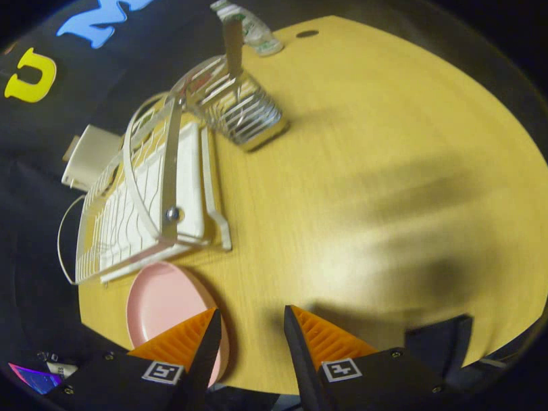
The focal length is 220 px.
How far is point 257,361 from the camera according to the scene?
17.2 cm

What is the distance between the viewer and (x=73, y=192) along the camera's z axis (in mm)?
818

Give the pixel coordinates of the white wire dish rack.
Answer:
[146, 201]

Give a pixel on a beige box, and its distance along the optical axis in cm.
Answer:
(91, 155), 47.9 cm

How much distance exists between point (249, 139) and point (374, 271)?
0.198m

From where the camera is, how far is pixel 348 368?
58mm

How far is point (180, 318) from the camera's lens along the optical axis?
22.3 centimetres

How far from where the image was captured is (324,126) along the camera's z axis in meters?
0.227

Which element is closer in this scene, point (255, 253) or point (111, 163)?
point (255, 253)

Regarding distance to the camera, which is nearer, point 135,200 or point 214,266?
point 135,200

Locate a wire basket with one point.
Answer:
(238,110)

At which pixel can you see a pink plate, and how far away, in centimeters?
(161,303), 24.5 centimeters

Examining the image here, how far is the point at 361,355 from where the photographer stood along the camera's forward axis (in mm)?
72

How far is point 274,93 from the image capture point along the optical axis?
0.948 feet

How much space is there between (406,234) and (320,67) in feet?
0.937

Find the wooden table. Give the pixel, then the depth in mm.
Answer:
[396,195], 168 mm

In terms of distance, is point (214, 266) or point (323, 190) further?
point (214, 266)

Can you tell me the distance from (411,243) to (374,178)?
2.81 inches

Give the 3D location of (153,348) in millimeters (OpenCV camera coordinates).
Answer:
(-57, 78, 73)

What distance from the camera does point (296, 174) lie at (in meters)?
0.225

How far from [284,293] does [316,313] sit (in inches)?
1.50

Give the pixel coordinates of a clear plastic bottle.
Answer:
(251, 27)

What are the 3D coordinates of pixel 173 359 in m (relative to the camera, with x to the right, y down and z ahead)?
(-0.043, 0.077, 0.067)
